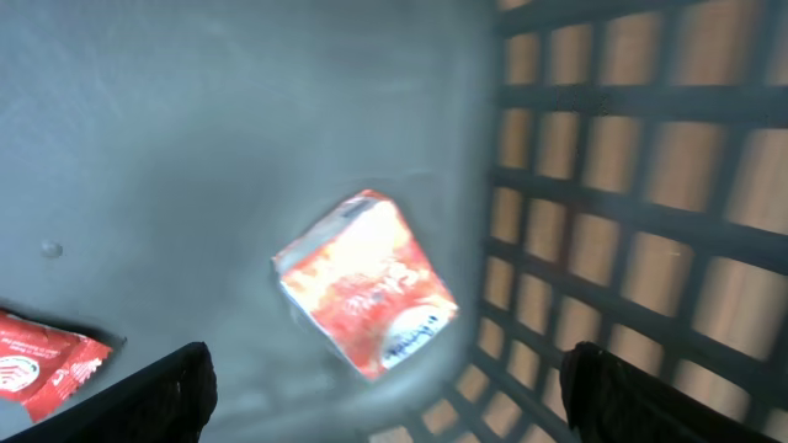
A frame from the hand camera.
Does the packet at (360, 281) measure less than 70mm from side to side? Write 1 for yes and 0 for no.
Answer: 1
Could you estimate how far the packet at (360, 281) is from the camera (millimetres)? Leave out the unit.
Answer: 162
